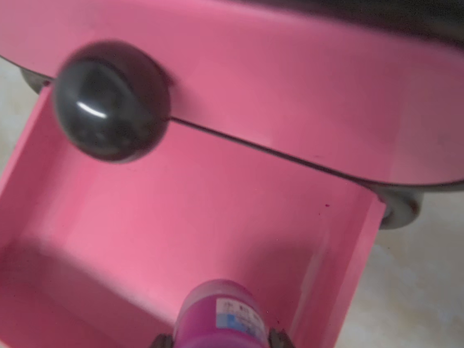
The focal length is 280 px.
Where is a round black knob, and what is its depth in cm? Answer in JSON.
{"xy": [112, 105], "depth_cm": 6.5}
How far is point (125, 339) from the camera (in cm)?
14.3
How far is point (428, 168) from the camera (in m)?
0.074
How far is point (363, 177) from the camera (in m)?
0.086
